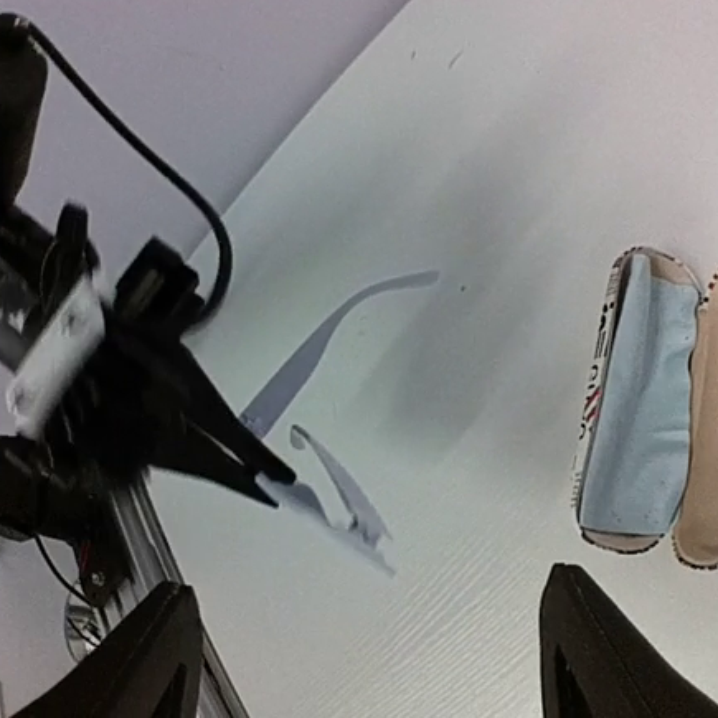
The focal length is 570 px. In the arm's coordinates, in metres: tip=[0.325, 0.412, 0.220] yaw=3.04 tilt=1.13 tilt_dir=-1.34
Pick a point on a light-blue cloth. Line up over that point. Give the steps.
Light-blue cloth: at (641, 449)
Spot straight below the gripper: (607, 608)
Offset right in the picture ≈ 0.033 m
Offset up in the picture ≈ 0.077 m
Picture right, in the arm's axes = (cos(yaw), sin(yaw)) = (cos(3.04), sin(3.04)) = (-0.995, 0.101)
Picture up, in the arm's axes = (-sin(yaw), cos(yaw)) = (-0.101, -0.995)
Move = offset right * picture right + offset up * picture up = 0.033 * (-0.995, 0.101) + 0.077 * (-0.101, -0.995) = (-0.041, -0.073) m
Target = tip + move = (0.325, 0.412) + (-0.041, -0.073) = (0.284, 0.339) m
Distance to move = sqrt((-0.041)^2 + (-0.073)^2) = 0.084 m
Lined up before the move (within 0.02 m)? 0.084 >= 0.02, so no
